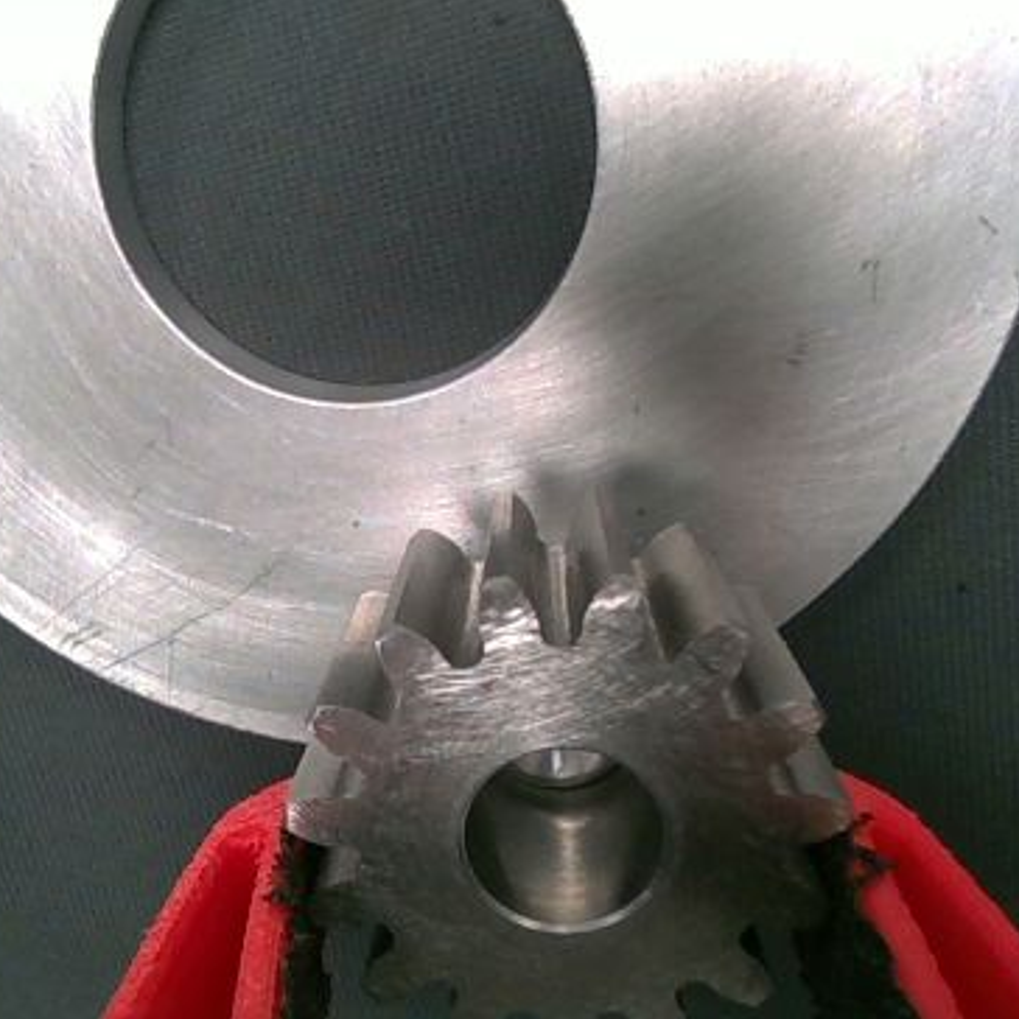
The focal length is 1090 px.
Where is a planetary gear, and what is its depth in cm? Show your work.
Location: (564, 796)
Edges: (323, 692), (806, 864)
Apparent span = sqrt((806 - 323)^2 + (864 - 692)^2) = 513 px
Physical span ≈ 3.7 cm
Distance = focal length * physical span / apparent span = 1090 * 3.7 / 513 = 7.9 cm
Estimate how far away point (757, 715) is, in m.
0.075
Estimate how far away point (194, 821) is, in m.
0.144
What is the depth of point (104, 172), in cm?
11.1
